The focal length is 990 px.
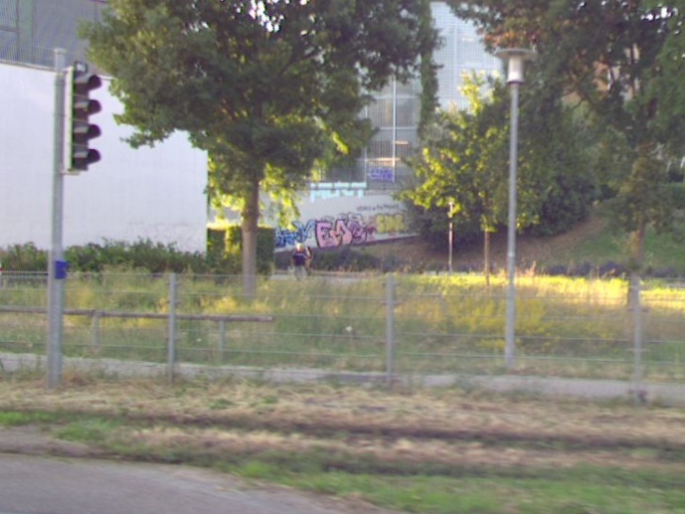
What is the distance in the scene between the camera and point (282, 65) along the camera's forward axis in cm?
2394

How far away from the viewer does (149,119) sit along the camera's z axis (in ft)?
83.0

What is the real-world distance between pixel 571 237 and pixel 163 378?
5040 centimetres

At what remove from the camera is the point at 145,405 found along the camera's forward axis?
10.0m

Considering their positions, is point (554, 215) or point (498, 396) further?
point (554, 215)

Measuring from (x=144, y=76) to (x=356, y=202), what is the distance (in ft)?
148

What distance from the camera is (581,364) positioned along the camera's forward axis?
13268 mm

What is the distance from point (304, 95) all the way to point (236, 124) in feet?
7.41

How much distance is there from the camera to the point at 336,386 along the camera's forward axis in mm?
10580

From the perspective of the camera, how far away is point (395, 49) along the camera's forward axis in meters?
23.9

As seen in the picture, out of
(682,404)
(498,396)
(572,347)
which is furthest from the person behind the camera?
(572,347)

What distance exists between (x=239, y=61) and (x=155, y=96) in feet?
7.68

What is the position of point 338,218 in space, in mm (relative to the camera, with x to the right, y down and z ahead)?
(-81, -2545, 67580)

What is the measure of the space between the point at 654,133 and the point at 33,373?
1226cm

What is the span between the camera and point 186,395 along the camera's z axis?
415 inches

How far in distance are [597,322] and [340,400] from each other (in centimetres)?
844

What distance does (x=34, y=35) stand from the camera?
33859 mm

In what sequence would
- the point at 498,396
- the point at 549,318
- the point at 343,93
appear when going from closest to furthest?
the point at 498,396 → the point at 549,318 → the point at 343,93

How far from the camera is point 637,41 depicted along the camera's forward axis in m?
17.9

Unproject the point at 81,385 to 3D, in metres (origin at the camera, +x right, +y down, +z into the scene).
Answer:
(-2.90, 1.41, 11.64)

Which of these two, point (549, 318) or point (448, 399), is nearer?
point (448, 399)

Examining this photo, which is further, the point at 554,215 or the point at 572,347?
the point at 554,215

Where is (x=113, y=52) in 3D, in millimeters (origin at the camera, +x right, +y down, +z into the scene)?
(-5124, -4538, 23326)
